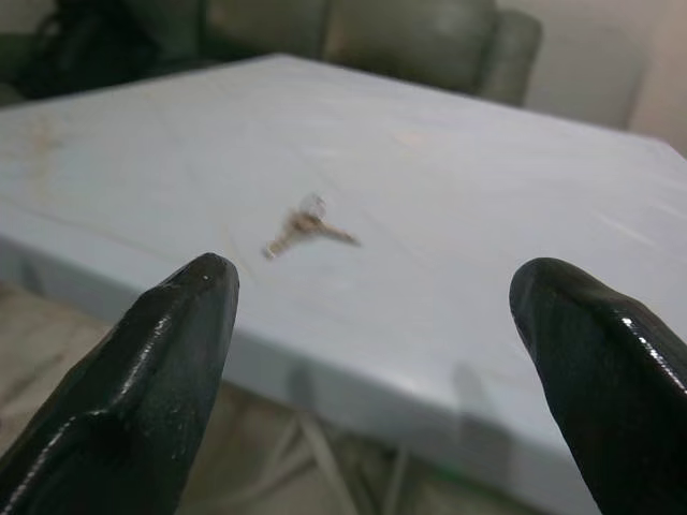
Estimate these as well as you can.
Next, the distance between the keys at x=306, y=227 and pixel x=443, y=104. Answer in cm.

approximately 57.9 cm

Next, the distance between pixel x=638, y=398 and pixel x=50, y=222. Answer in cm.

approximately 32.5 cm

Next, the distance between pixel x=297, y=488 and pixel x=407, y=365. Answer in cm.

approximately 78.1 cm

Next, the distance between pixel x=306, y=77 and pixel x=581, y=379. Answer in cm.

approximately 81.8 cm

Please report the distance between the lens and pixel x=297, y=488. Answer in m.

approximately 0.866 m

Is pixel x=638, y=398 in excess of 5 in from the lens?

no

